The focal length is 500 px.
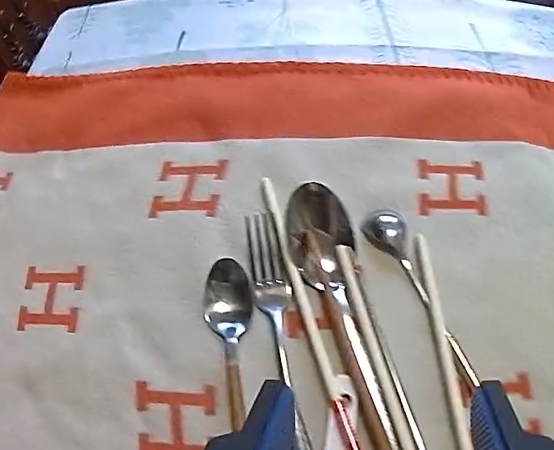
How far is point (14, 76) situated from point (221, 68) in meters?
0.181

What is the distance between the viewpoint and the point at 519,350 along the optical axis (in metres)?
0.241

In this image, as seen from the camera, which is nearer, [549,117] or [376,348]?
[376,348]

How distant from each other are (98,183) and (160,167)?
4.4 cm

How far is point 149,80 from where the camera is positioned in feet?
1.200

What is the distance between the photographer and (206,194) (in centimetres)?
30.8

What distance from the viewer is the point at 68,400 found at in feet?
0.803

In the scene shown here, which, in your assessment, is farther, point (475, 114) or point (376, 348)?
point (475, 114)

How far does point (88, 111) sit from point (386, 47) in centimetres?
24.0

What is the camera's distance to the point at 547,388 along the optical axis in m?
0.228

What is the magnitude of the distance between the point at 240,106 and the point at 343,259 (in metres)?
0.142

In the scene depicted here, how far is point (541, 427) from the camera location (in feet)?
0.713

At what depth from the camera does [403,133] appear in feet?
1.065

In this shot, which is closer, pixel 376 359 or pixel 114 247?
pixel 376 359

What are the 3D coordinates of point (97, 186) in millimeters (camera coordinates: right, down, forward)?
(-122, -27, 318)

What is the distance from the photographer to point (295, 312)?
26.5 centimetres

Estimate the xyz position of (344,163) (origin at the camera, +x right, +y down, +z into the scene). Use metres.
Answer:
(0.042, -0.039, 0.313)

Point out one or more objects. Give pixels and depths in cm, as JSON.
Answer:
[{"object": "fork", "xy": [269, 267], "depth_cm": 27.7}, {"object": "large spoon", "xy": [321, 227], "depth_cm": 27.0}, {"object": "H-patterned cloth", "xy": [92, 315], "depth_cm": 27.0}, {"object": "long thin spoon", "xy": [390, 235], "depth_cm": 28.1}, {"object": "small spoon", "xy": [230, 299], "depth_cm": 26.4}]
